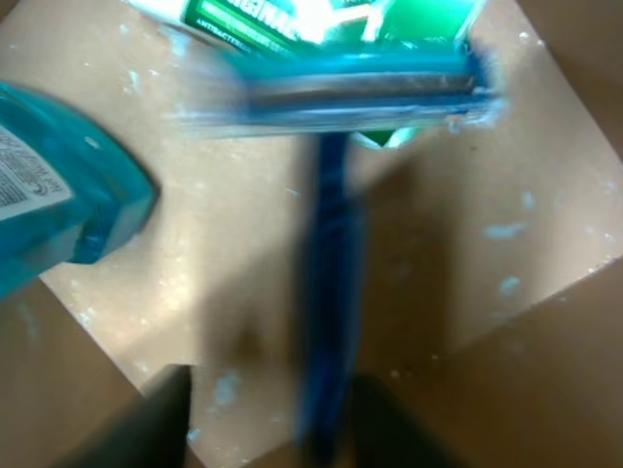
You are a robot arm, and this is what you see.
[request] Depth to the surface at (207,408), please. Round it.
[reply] 17 centimetres
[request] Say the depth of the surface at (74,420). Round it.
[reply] 14 centimetres
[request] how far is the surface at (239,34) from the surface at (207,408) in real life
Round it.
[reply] 14 centimetres
